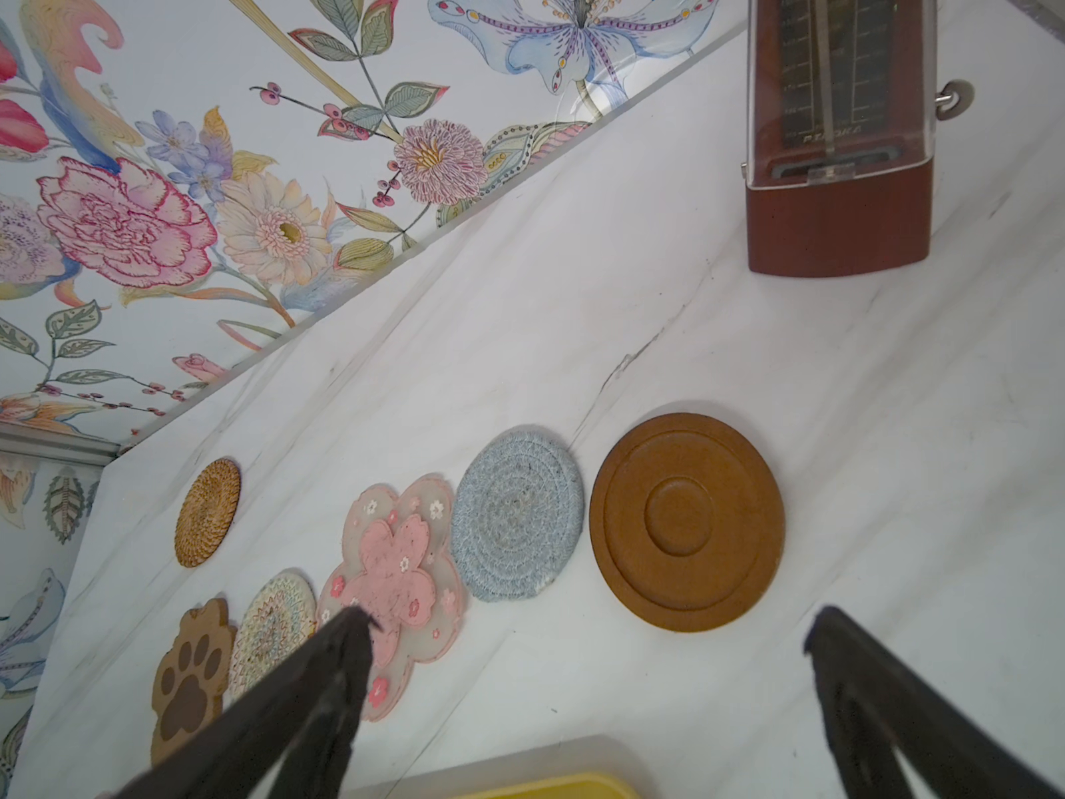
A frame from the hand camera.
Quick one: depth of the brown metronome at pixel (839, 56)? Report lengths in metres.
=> 0.178
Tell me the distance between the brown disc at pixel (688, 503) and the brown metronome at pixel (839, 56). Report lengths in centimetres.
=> 20.4
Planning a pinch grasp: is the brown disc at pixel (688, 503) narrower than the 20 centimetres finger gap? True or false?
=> True.
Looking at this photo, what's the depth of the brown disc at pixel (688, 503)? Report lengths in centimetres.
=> 25.0
